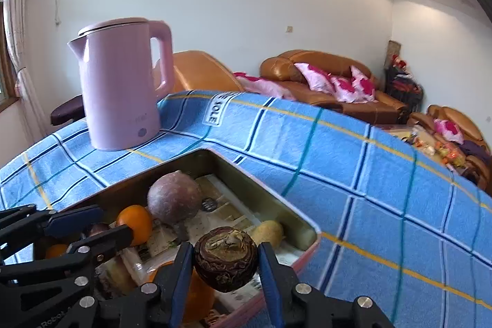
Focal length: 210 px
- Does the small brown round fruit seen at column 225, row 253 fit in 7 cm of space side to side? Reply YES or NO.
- YES
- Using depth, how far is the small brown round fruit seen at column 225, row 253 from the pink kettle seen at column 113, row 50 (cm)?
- 30.5 cm
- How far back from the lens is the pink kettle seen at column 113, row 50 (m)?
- 0.222 m
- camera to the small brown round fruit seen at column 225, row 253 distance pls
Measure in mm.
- 109 mm
